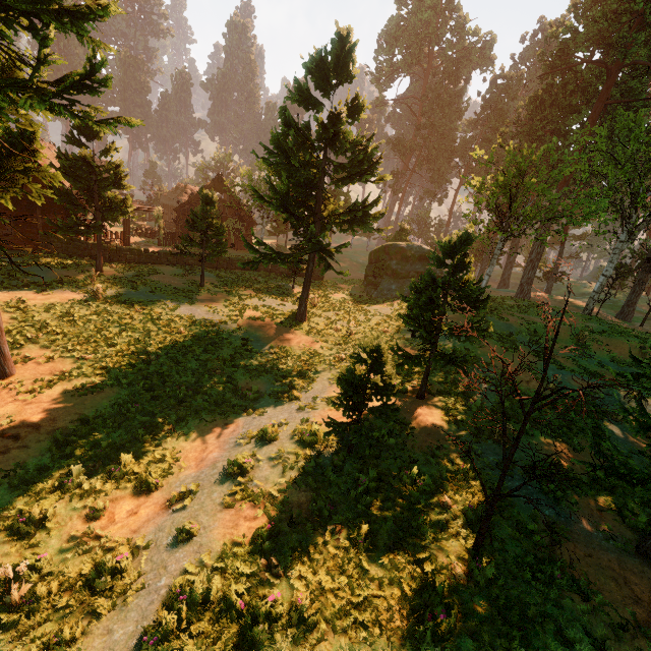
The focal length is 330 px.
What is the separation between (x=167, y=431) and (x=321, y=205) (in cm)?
1345

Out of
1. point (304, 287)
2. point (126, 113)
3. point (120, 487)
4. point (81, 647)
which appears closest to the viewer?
point (81, 647)

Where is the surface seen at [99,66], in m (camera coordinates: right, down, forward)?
(-5.51, -6.30, 7.92)

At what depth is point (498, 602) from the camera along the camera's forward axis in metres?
5.70

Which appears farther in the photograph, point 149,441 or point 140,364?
point 140,364

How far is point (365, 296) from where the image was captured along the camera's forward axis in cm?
2814

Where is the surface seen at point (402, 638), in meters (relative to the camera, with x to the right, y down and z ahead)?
(1.24, 5.05, 5.26)

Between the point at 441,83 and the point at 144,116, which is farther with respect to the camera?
the point at 144,116

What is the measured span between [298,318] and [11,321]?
515 inches

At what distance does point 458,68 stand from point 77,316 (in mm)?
58591

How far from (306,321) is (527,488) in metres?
13.8

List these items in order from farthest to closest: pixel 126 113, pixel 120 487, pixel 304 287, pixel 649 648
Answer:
pixel 126 113
pixel 304 287
pixel 120 487
pixel 649 648

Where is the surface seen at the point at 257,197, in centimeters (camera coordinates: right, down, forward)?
(-337, -635, 1620)

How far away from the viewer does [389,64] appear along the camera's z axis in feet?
166

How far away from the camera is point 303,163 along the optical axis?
57.6ft

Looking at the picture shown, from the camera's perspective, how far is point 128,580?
594 centimetres

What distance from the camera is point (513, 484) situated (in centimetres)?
869

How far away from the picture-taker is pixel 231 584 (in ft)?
18.9

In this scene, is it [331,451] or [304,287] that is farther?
[304,287]

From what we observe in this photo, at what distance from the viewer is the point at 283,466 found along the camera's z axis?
335 inches

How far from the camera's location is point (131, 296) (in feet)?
60.0

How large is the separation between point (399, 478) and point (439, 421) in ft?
10.6

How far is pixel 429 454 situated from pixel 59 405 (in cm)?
1185
